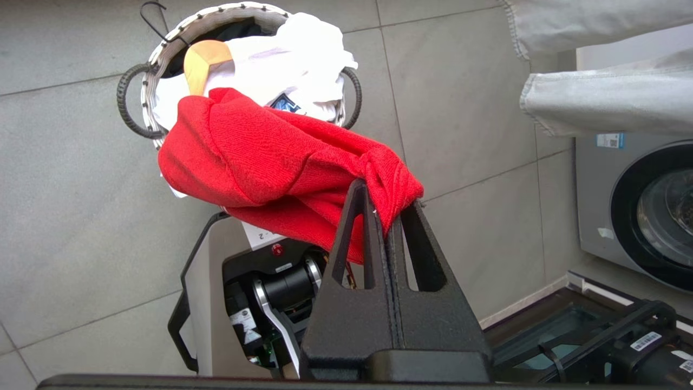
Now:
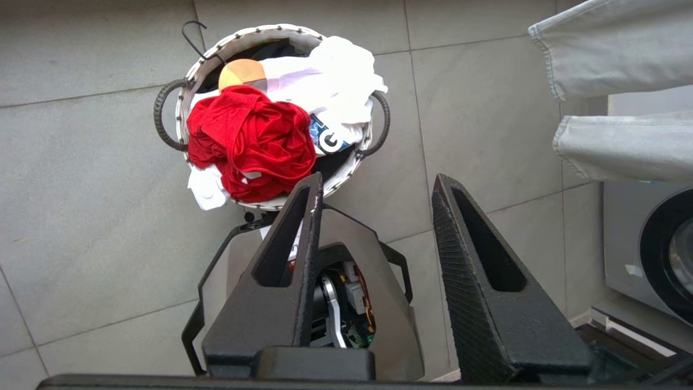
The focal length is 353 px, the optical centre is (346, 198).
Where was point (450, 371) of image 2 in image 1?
hidden
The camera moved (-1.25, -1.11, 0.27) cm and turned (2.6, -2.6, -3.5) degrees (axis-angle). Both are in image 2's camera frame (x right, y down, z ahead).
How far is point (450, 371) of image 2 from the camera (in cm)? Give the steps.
Match in image 1: hidden, so can't triangulate
Estimated depth: about 146.6 cm
